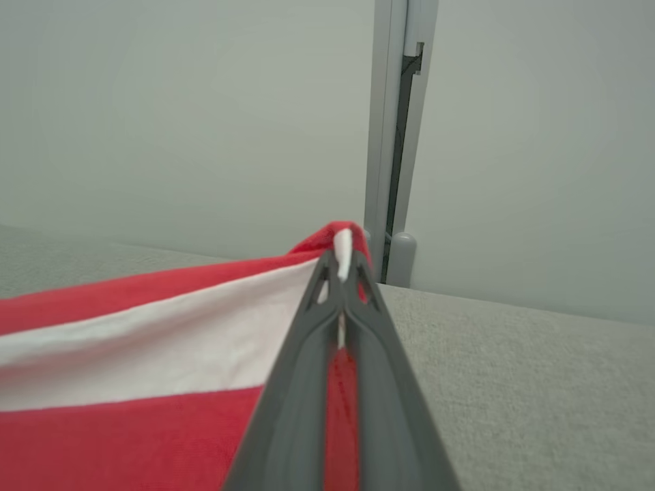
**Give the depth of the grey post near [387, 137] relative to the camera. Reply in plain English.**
Somewhere near 17.6 inches.

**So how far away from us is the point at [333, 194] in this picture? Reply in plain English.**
That's 20.0 inches.

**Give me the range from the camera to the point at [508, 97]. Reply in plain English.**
Looks like 15.1 inches.

